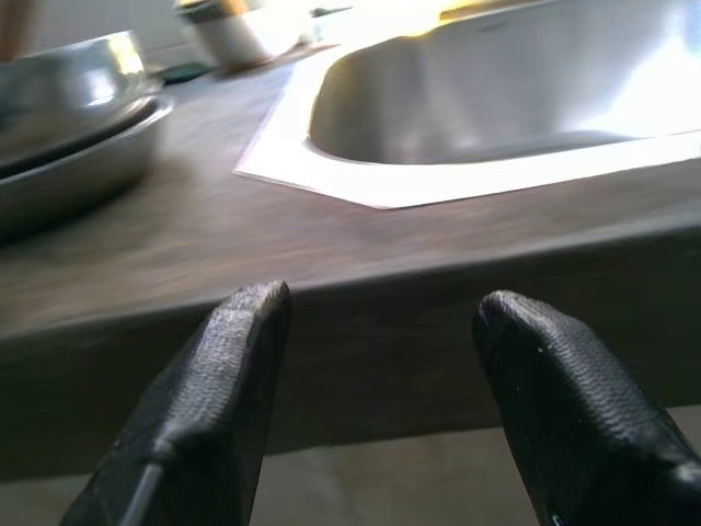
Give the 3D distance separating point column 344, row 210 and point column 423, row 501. 15.6 centimetres
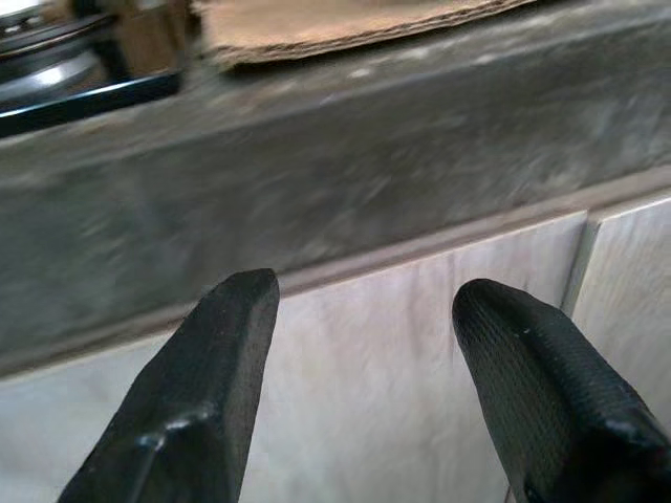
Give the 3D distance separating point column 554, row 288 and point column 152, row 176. 22.5 centimetres
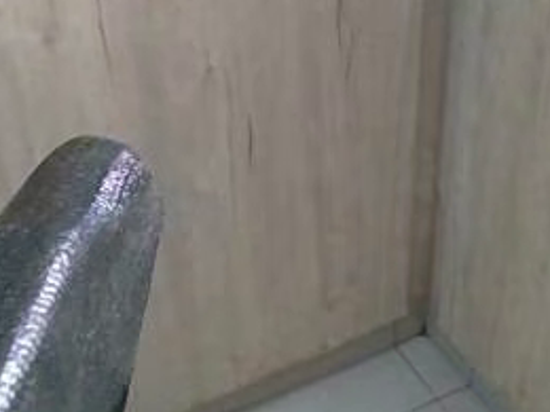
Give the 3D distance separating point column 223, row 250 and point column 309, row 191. 11.1 centimetres
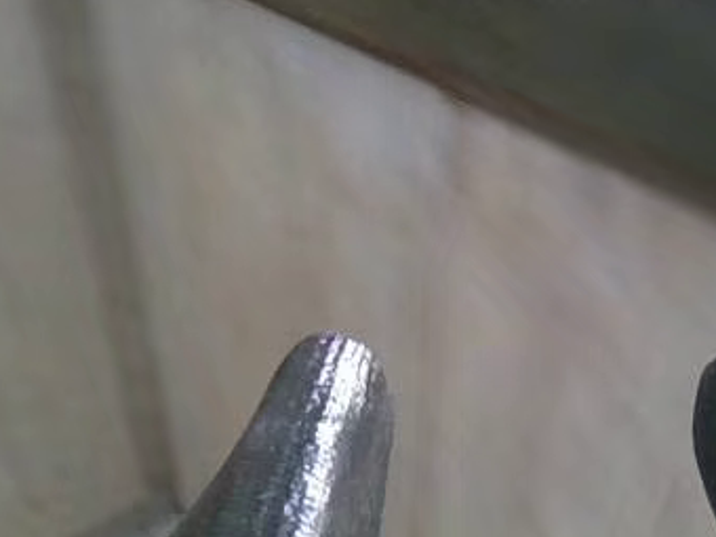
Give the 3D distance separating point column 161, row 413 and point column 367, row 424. 90.3 centimetres
